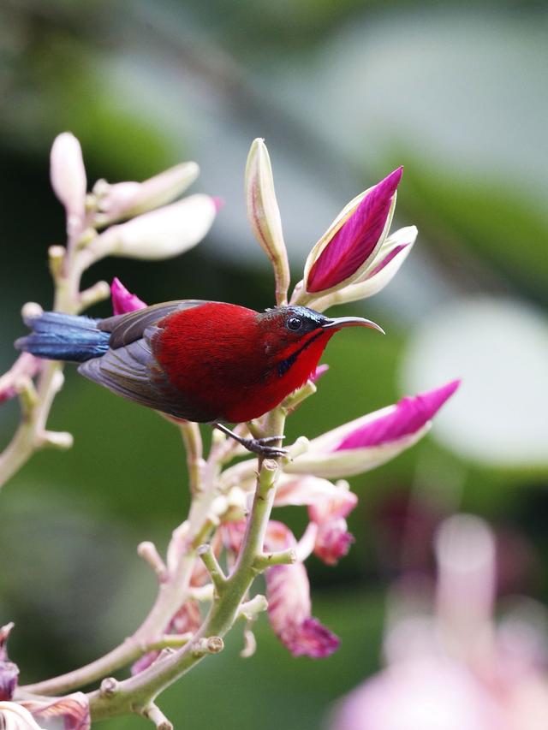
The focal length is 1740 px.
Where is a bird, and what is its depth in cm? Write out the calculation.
Pixel: (194, 356)
Opposite edges: (14, 343), (382, 330)
Apparent size = sqrt((382 - 14)**2 + (343 - 330)**2) = 368 px
Actual size ~ 10.8 cm
Depth = focal length * actual size / apparent size = 1740 * 10.8 / 368 = 51.1 cm
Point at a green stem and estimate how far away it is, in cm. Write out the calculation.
Pixel: (219, 608)
Opposite edges: (101, 719), (283, 413)
Apparent size = sqrt((283 - 101)**2 + (719 - 413)**2) = 356 px
Actual size ~ 10.0 cm
Depth = focal length * actual size / apparent size = 1740 * 10.0 / 356 = 48.9 cm
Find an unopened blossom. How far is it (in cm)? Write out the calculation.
Pixel: (372, 436)
Opposite edges: (288, 472), (458, 385)
Apparent size = sqrt((458 - 288)**2 + (472 - 385)**2) = 191 px
Actual size ~ 5.8 cm
Depth = focal length * actual size / apparent size = 1740 * 5.8 / 191 = 52.8 cm
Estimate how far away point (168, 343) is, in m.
0.520
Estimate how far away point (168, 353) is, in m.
0.519
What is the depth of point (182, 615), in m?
0.555
